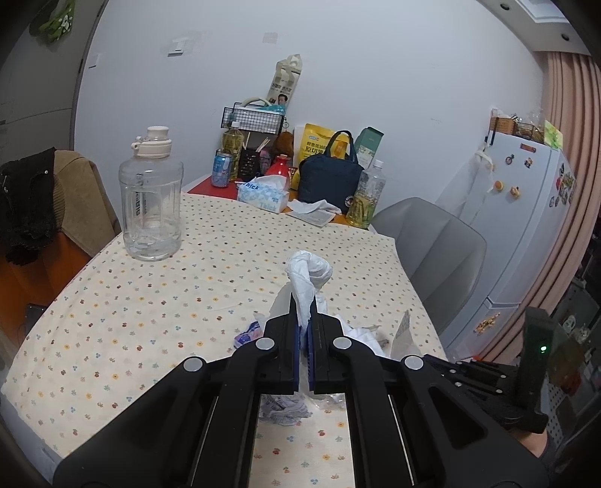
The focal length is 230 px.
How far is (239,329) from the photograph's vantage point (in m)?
0.297

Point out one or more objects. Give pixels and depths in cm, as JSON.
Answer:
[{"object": "table", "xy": [131, 319], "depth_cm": 24.2}, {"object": "grey chair", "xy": [431, 244], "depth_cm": 74.9}]

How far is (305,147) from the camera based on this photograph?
2.893ft

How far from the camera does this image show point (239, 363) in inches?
2.61

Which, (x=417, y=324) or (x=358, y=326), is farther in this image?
(x=417, y=324)

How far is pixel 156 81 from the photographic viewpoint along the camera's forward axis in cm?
82.1

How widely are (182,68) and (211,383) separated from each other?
1310 mm

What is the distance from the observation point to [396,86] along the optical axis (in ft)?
2.900

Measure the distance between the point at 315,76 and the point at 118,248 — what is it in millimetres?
1030

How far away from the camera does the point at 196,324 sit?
280 millimetres

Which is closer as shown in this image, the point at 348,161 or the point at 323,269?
the point at 323,269

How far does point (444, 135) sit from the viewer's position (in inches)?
38.78

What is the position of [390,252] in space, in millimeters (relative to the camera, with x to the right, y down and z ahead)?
(271, 34, 659)

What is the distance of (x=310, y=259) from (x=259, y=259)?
330 mm

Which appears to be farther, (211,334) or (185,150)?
(185,150)

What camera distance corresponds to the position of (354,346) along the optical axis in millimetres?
76

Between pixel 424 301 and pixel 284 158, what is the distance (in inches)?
27.50

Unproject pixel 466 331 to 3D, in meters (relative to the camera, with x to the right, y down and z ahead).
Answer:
(0.914, 0.500, 0.958)
